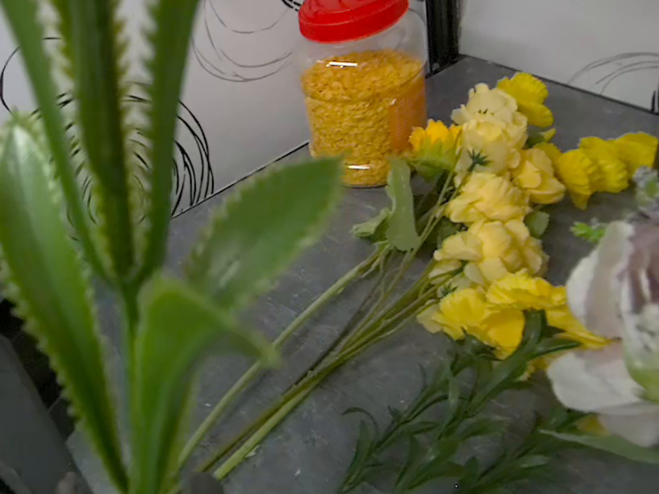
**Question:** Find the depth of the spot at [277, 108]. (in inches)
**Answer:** 31.9in

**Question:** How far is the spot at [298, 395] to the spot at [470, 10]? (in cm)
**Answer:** 61.6cm

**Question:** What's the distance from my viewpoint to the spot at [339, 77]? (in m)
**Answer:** 0.618m

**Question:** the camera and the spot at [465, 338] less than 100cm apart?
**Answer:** yep

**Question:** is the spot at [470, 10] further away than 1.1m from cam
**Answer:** nope

